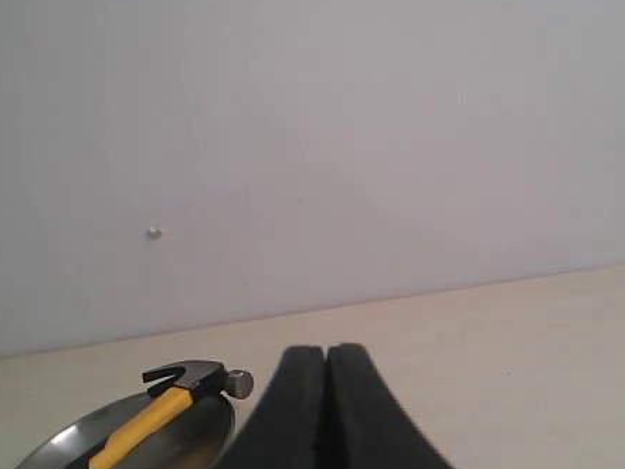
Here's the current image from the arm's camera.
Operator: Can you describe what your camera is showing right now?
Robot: A hammer with a yellow and black handle rests in a dark metal bowl or pan on a pale surface in front of a plain light wall, with my dark gripper at the bottom of the view.
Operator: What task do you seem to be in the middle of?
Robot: Possibly moving a hammer into or out of a metal bowl or pan
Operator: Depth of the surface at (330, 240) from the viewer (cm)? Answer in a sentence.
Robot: The range from the camera to the surface at (330, 240) is 73.3 centimetres.
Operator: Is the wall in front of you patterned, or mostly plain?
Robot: Mostly plain, with a small spot on the left
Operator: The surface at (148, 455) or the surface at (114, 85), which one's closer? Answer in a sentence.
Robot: Checking the surface at (114, 85) against the surface at (148, 455), the one with less depth is the surface at (148, 455).
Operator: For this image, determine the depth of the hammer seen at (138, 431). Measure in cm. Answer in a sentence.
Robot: Measured from the camera, the hammer seen at (138, 431) is 52.8 centimetres away.
